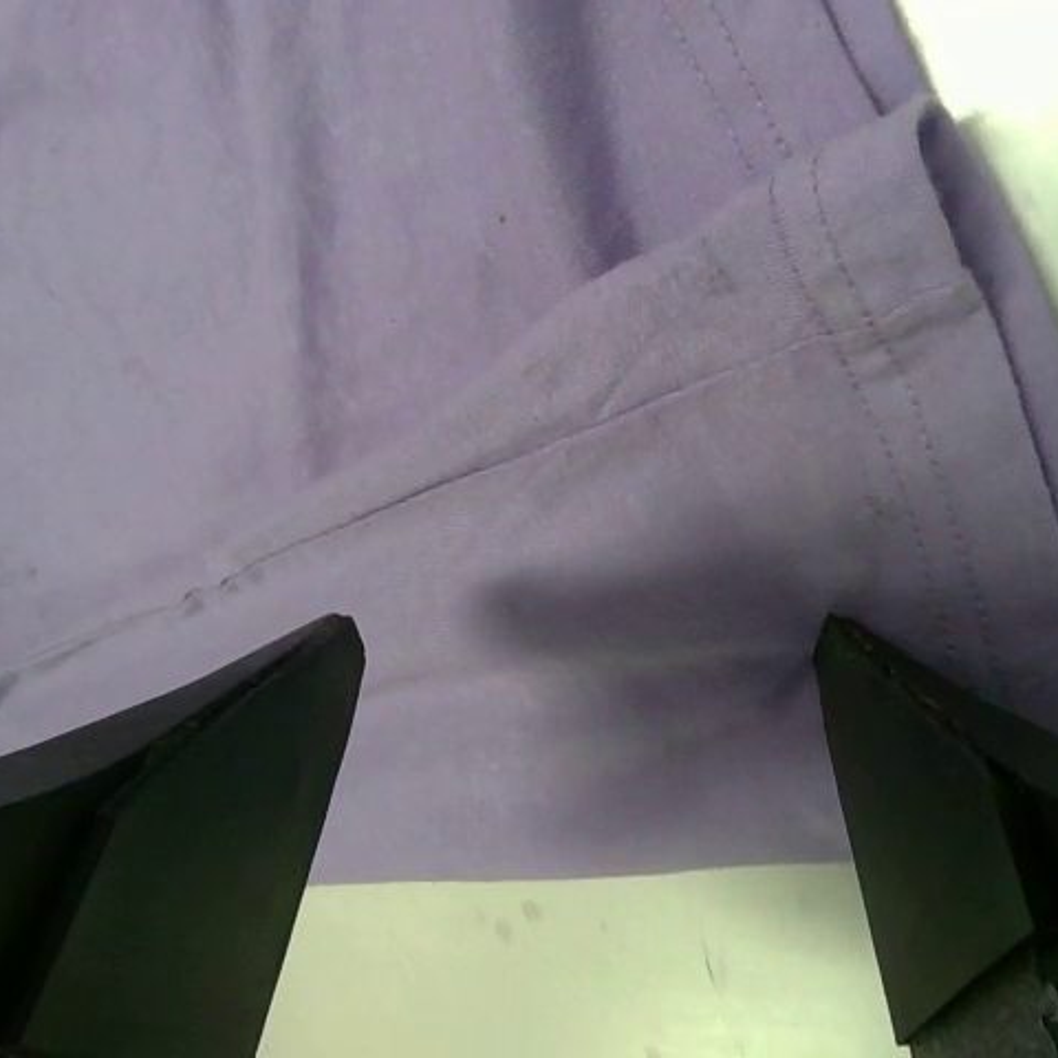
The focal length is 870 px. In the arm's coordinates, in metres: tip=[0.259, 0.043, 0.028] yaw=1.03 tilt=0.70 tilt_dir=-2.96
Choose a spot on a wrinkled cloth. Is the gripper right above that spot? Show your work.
Wrinkled cloth: pixel (585, 347)
Spot straight below the gripper: (627, 609)
Offset right in the image ≈ -0.010 m
Offset up in the image ≈ 0.046 m
Image right, in the arm's axes = (cos(yaw), sin(yaw)) = (cos(1.03), sin(1.03)) = (0.515, 0.857)
Image up, in the arm's axes = (-sin(yaw), cos(yaw)) = (-0.857, 0.515)
Move = offset right × image right + offset up × image up = -0.010 × (0.515, 0.857) + 0.046 × (-0.857, 0.515) = (-0.045, 0.015) m
Target = tip + move = (0.259, 0.043) + (-0.045, 0.015) = (0.214, 0.058) m
Distance to move = √((-0.045)² + 0.015²) = 0.047 m
Lined up (within 0.02 m)? 0.047 ≥ 0.02, so no
